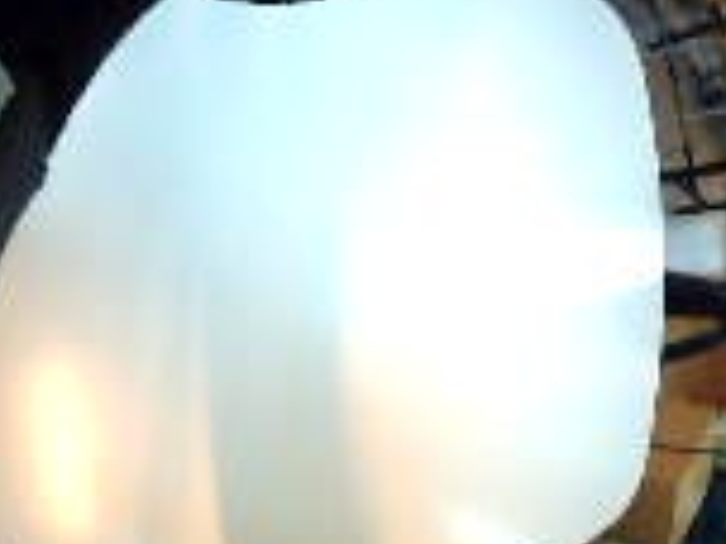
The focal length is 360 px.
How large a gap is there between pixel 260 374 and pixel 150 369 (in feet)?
0.173

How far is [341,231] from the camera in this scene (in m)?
0.192

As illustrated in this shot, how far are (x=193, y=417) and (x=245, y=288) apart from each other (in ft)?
0.221

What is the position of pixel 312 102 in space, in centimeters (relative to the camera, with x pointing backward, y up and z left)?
(-19.0, 9.4, 2.7)

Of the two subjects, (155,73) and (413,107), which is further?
(413,107)

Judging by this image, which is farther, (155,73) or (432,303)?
(432,303)

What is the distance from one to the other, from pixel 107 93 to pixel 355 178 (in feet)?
0.443

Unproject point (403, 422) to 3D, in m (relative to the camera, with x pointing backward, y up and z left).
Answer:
(-0.203, -0.090, -0.024)

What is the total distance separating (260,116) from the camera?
0.177 meters

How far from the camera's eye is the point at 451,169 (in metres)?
0.225

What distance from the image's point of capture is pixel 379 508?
19.3cm

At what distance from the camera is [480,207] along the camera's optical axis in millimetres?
233

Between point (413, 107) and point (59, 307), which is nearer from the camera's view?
point (59, 307)

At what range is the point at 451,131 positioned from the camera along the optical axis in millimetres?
227

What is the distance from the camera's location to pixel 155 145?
0.503 ft

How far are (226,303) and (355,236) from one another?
75mm

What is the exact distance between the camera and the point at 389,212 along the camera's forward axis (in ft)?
0.667

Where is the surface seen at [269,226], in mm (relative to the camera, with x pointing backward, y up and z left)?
(-175, 23, 46)

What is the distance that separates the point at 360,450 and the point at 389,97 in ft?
0.689

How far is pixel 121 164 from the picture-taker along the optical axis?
14.6 cm

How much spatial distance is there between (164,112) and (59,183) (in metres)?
0.059
